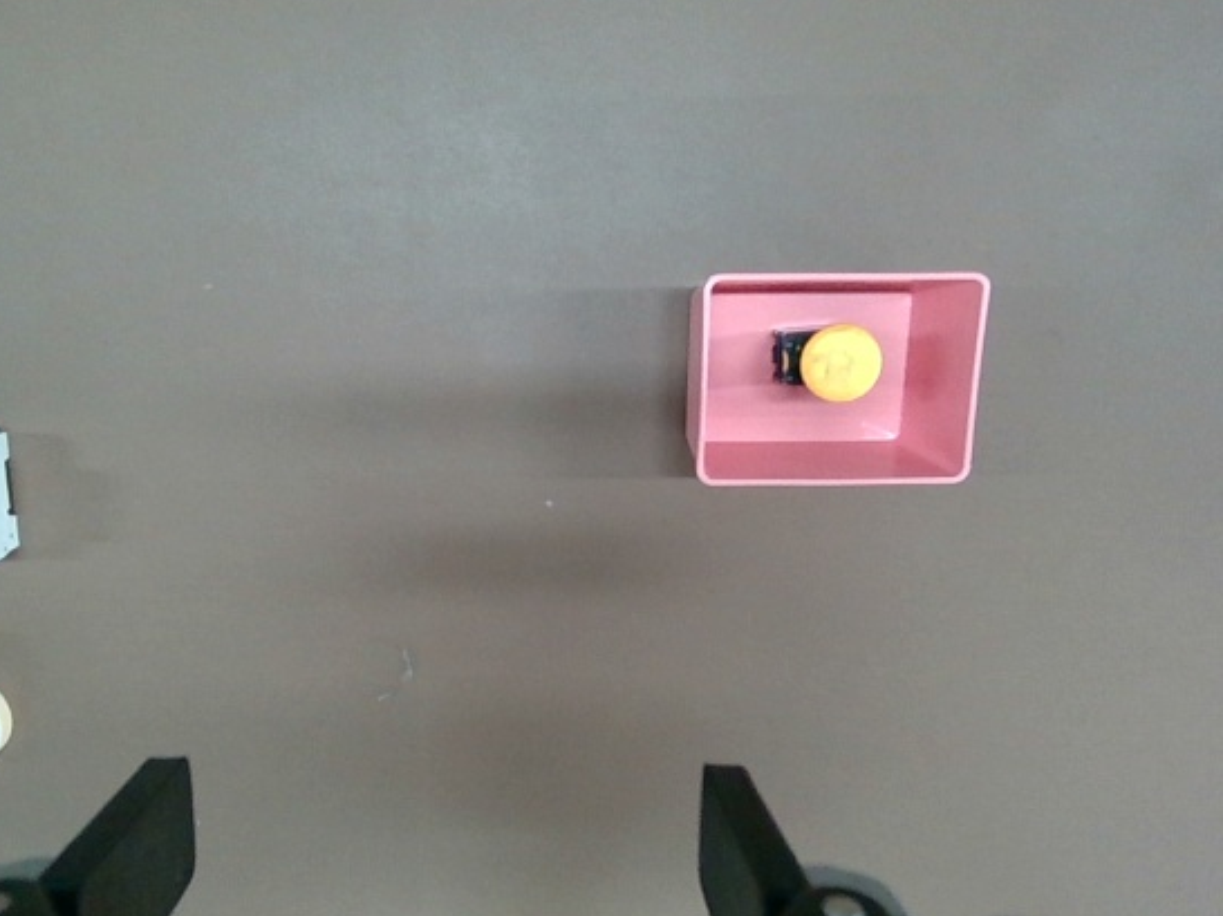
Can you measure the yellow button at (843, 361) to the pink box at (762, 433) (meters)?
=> 0.099 m
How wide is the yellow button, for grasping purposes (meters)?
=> 0.039 m
